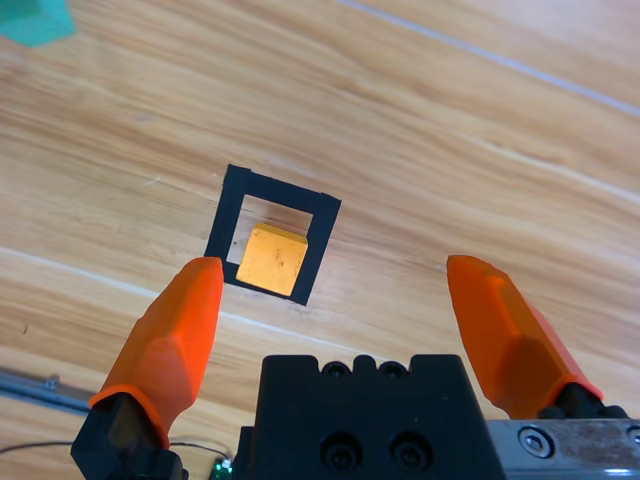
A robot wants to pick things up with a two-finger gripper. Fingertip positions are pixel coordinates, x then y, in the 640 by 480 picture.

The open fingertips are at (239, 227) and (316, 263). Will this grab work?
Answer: Yes

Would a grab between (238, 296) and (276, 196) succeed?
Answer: Yes

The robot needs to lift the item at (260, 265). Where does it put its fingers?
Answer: [[236, 241], [313, 265]]

